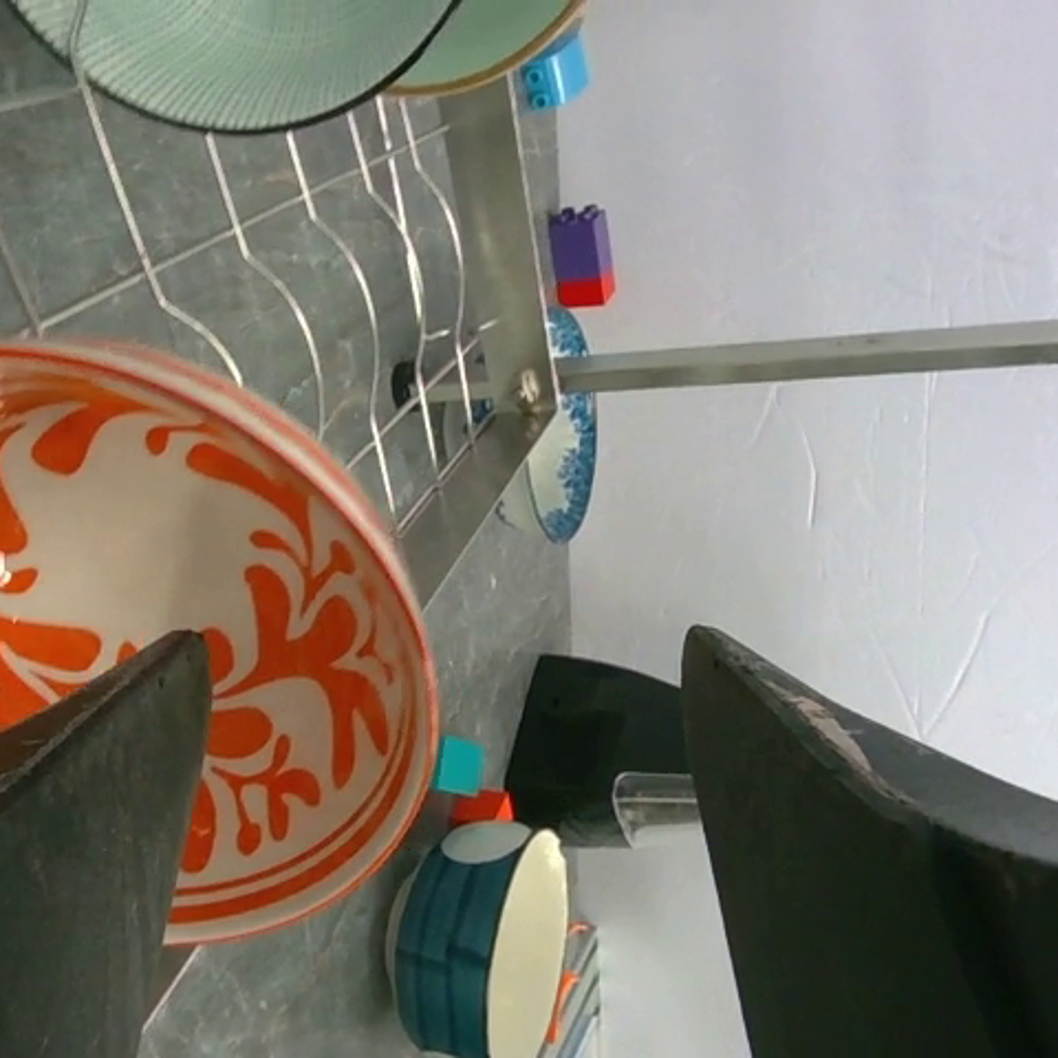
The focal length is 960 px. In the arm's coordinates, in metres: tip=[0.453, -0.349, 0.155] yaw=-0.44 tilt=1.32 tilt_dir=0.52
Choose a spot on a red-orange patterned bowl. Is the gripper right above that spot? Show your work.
Red-orange patterned bowl: at (58, 497)
Where the gripper would land: (397, 649)
Offset right in the image ≈ -0.008 m
Offset up in the image ≈ 0.026 m
Image right, in the arm's axes = (cos(yaw), sin(yaw)) = (cos(-0.44), sin(-0.44)) = (0.905, -0.426)
Image up, in the arm's axes = (-sin(yaw), cos(yaw)) = (0.426, 0.905)
Move = offset right × image right + offset up × image up = -0.008 × (0.905, -0.426) + 0.026 × (0.426, 0.905) = (0.004, 0.027) m
New position = tip + move = (0.453, -0.349) + (0.004, 0.027) = (0.457, -0.322) m
Distance to move = √(0.004² + 0.027²) = 0.027 m
Lined up (within 0.02 m)? 0.027 ≥ 0.02, so no
